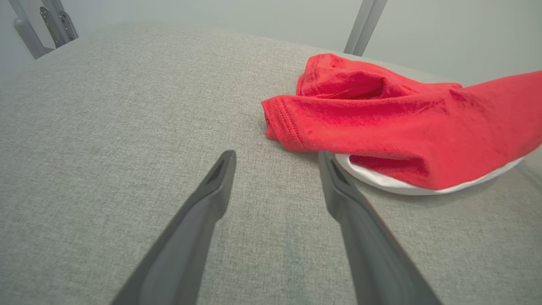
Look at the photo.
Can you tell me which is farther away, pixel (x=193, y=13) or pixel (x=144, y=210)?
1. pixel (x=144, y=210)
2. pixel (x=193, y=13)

2. pixel (x=193, y=13)

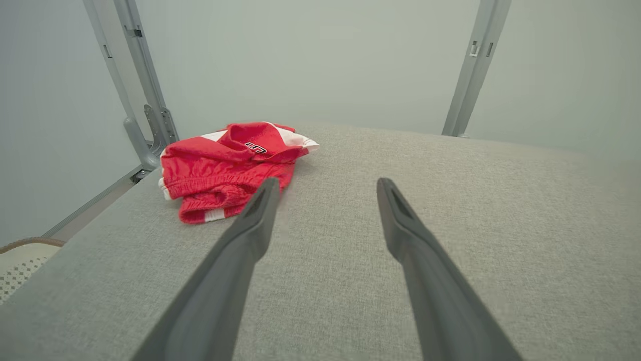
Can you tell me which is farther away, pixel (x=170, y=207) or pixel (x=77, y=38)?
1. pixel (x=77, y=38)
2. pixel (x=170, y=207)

1. pixel (x=77, y=38)

